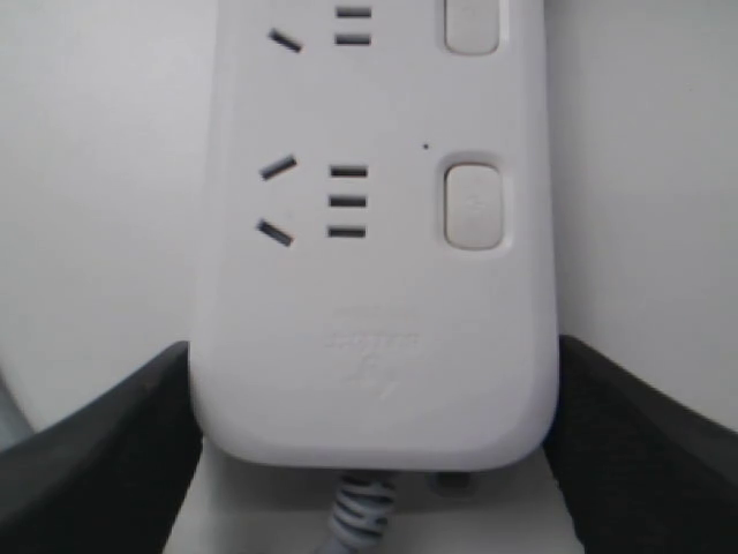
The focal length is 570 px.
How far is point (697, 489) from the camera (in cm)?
6.2
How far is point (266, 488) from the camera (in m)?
0.130
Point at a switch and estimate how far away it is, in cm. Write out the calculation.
Location: (473, 185)
Edge pixels: (473, 165), (473, 248)
Size in pixels = 248 - 165 = 83 px
Physical size ~ 1.7 cm
Distance = focal length * physical size / size in pixels = 570 * 1.7 / 83 = 11.7 cm
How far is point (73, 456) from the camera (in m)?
0.074
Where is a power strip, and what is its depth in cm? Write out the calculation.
Location: (375, 329)
Edge pixels: (203, 235), (550, 235)
Size in pixels = 550 - 203 = 347 px
Physical size ~ 6.8 cm
Distance = focal length * physical size / size in pixels = 570 * 6.8 / 347 = 11.2 cm
